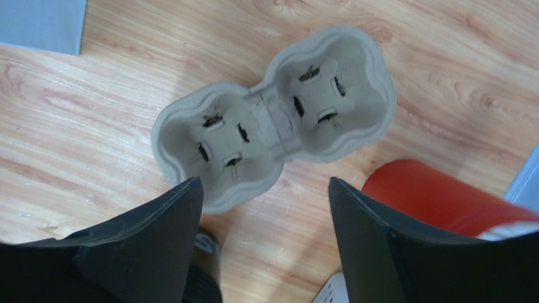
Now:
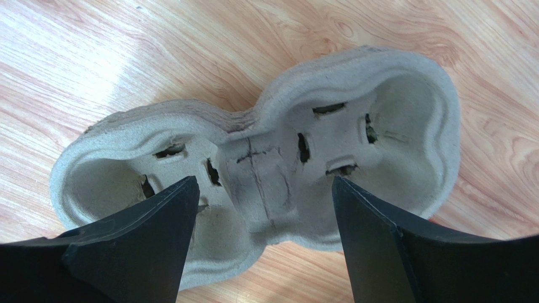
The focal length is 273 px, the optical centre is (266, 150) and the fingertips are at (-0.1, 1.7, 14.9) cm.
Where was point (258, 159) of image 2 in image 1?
[268, 101]
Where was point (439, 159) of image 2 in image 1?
[379, 85]
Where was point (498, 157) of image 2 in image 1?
[448, 100]
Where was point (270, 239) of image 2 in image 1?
[286, 157]
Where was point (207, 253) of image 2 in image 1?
[246, 179]
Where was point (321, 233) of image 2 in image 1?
[319, 150]
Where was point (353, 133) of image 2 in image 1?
[329, 91]
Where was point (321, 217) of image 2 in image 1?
[318, 143]
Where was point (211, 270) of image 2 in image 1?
[251, 188]
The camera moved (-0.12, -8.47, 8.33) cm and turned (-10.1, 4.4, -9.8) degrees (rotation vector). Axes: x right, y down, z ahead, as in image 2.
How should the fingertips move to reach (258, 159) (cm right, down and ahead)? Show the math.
In image 1: (268, 101)
Lens distortion: small
With the camera's turn undone = (268, 101) rotated by (10.1, -4.4, 9.8) degrees = (260, 49)
Shift in y = 49 - 159 = -110 px
Pixels from centre = 49 - 150 = -101 px
Depth = (focal length * move down - pixels from centre * move ahead) / shift = (273 * (-8.47) - (-101) * 8.33) / (-110) = (-2312.31 - (-841.33)) / (-110) = -1470.98 / (-110) = 13.4 cm
Right of the camera = (x - centre x) * depth / focal length = (258 - 266) * 13.4 / 273 = -0.4 cm
Down from the camera = (y - centre y) * depth / focal length = (159 - 150) * 13.4 / 273 = 0.4 cm
From the fingertips = (right, down, depth) - fingertips = (-0.4, 0.4, 13.4) - (-0.1, 1.7, 14.9) = (-0.3, -1.3, -1.5) cm
Between the fingers? no
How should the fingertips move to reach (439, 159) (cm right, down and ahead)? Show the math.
In image 1: (379, 85)
Lens distortion: small
With the camera's turn undone = (379, 85) rotated by (10.1, -4.4, 9.8) degrees = (374, 54)
Shift in y = 54 - 159 = -105 px
Pixels from centre = 54 - 150 = -96 px
Depth = (focal length * move down - pixels from centre * move ahead) / shift = (273 * (-8.47) - (-96) * 8.33) / (-105) = (-2312.31 - (-799.68)) / (-105) = -1512.63 / (-105) = 14.4 cm
Right of the camera: about 9.3 cm
Down from the camera: about 0.5 cm
From the fingertips = (right, down, depth) - fingertips = (9.3, 0.5, 14.4) - (-0.1, 1.7, 14.9) = (9.4, -1.2, -0.5) cm
Between the fingers? no
